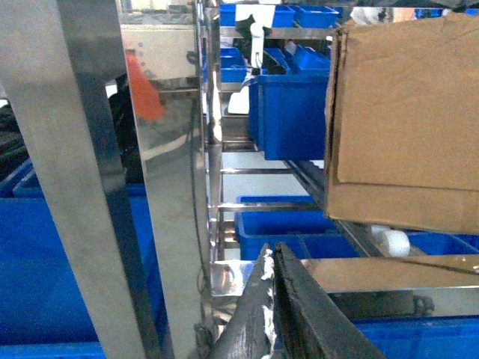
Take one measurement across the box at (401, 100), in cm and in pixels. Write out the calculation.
True span ≈ 20.6 cm
Edge pixels: (401, 22), (401, 226)
Span in the image = 226 − 22 = 204 px
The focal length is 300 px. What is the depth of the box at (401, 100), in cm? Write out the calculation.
Depth = focal length × true span / span in the image = 300 × 20.6 / 204 = 30.3 cm
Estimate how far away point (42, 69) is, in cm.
14.7
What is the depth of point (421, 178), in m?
0.310
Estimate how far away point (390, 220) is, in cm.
33.7
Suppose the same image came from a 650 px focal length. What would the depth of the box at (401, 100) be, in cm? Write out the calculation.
Depth = focal length × true span / span in the image = 650 × 20.6 / 204 = 65.6 cm
